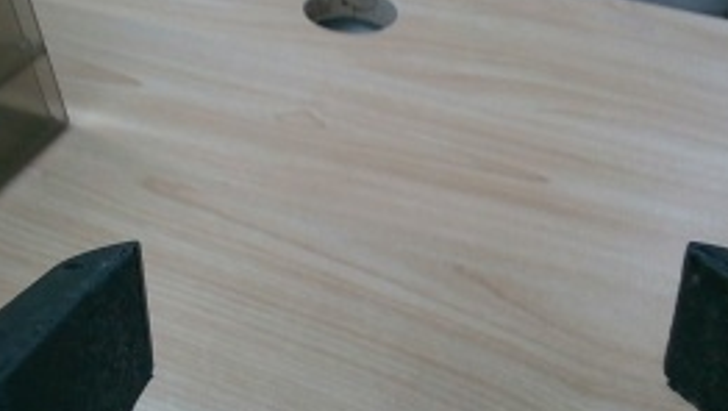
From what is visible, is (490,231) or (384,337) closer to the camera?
(384,337)

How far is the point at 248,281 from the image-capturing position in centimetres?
19.1

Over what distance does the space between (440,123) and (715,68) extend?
0.159 meters

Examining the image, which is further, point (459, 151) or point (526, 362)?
point (459, 151)

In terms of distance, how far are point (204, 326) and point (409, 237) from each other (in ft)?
0.247

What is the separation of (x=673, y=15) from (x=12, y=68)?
33.5 centimetres

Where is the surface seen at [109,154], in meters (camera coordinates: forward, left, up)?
(0.229, 0.097, 0.019)

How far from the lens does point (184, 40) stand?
0.290 metres

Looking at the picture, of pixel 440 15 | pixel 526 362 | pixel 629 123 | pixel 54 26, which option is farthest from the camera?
pixel 440 15

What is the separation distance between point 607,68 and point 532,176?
0.100 m

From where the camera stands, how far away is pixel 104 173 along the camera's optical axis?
220 mm

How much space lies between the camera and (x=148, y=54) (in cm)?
27.9

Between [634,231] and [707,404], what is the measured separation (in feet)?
0.469

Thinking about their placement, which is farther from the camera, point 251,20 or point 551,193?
point 251,20

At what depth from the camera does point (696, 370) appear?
0.090 m

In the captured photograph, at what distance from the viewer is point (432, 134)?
9.94 inches

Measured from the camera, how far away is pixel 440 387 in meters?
0.170

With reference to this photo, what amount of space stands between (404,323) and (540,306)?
0.148 feet

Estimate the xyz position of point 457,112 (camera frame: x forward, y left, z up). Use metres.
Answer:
(0.265, -0.040, 0.040)

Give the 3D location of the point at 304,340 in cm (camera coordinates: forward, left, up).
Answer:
(17.7, 1.8, -4.0)

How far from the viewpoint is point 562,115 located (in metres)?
0.270

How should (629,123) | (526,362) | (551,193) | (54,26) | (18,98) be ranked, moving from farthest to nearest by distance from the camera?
(54,26)
(629,123)
(551,193)
(18,98)
(526,362)

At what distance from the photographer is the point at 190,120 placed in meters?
0.246
